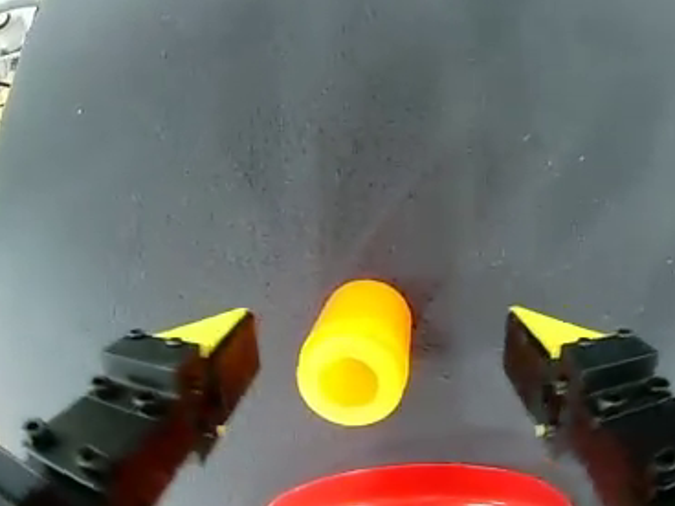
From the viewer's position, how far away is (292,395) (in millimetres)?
148

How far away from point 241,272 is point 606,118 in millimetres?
152

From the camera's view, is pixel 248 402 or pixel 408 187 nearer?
pixel 408 187

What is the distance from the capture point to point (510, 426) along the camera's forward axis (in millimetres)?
135

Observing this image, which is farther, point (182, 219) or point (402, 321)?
point (182, 219)

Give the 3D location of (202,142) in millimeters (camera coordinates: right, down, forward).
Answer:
(-55, -42, 143)

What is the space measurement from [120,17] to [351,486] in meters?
0.239

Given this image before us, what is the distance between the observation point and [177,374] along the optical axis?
0.078m

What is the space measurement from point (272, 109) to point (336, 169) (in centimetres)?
3.4

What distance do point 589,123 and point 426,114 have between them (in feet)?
0.209

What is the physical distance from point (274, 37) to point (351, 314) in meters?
0.108

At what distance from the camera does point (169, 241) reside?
0.493 ft

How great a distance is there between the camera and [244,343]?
0.113 m

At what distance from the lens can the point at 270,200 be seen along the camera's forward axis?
14.1 centimetres

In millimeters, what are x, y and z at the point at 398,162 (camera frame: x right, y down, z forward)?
(21, -31, 131)

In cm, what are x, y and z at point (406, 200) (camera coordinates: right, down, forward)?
(2.4, -1.8, 13.2)

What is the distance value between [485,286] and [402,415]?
60mm

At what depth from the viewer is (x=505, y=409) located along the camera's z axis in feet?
0.442

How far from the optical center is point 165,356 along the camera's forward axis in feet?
0.269

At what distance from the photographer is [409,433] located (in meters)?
0.142

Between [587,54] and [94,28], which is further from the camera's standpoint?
[94,28]
